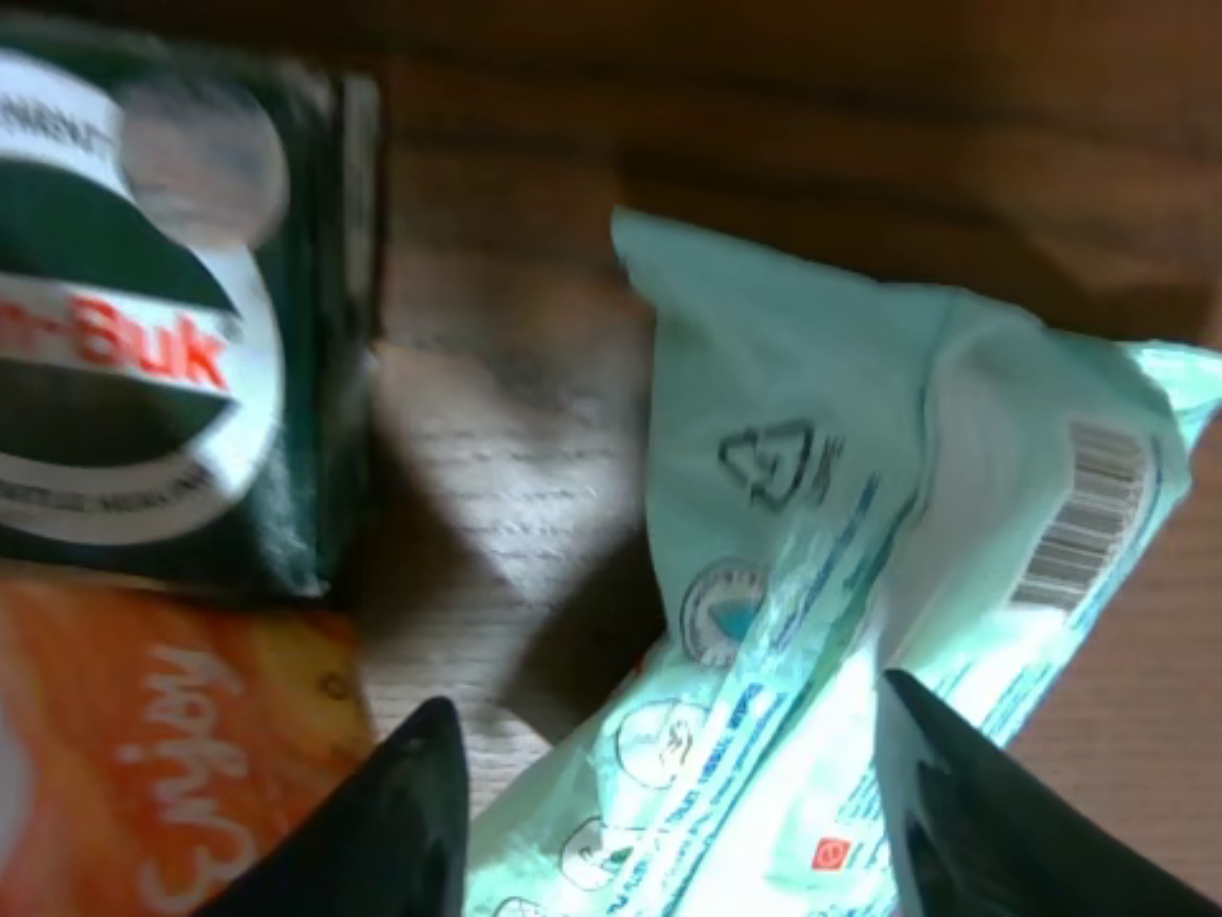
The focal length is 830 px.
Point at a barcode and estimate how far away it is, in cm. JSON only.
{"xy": [1093, 526], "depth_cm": 9.9}
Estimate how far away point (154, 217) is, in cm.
8.7
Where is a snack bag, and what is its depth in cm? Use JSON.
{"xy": [103, 734], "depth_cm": 8.9}
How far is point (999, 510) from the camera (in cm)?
9.9
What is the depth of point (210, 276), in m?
0.090
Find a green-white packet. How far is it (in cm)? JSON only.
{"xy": [922, 480], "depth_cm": 10.3}
